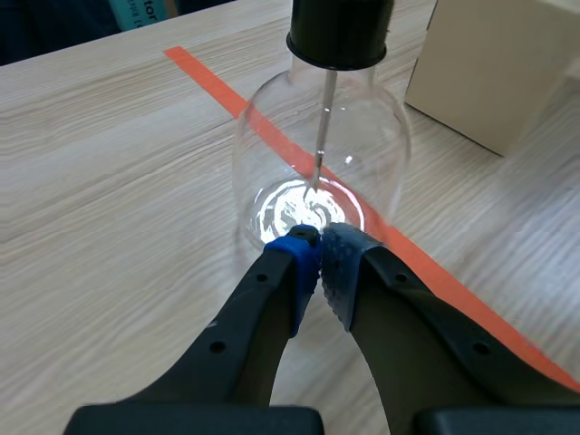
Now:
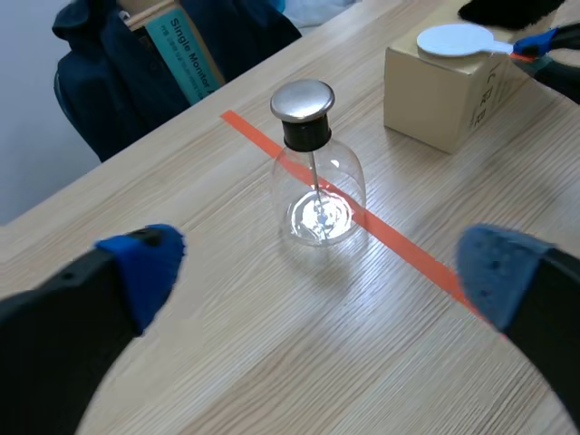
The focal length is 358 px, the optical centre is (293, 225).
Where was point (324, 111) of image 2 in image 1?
out of view
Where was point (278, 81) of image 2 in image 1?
[256, 25]
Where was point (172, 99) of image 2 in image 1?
[95, 18]
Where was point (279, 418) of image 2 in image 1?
out of view
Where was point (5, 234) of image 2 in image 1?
out of view
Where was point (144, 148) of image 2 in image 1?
[29, 71]
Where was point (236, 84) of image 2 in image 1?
[196, 18]
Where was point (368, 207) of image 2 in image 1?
[385, 214]
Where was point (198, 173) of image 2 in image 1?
[110, 122]
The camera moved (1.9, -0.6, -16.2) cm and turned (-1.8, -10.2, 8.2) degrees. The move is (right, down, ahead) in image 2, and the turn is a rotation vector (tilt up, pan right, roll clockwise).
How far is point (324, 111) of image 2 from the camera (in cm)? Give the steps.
Match in image 1: out of view, so can't triangulate
Depth ~ 25.6 cm
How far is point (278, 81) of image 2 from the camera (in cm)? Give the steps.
Match in image 1: (256, 25)
Lens distortion: small
Corrected for the turn = (256, 25) rotated by (1.8, 10.2, -8.2) degrees = (290, 15)
Shift in y = 15 - 81 = -66 px
Pixels from centre = 15 - 225 = -210 px
Depth = (focal length * move down - pixels from centre * move ahead) / shift = (358 * (-0.6) - (-210) * (-16.2)) / (-66) = (-214.8 - 3402) / (-66) = -3616.8 / (-66) = 54.8 cm
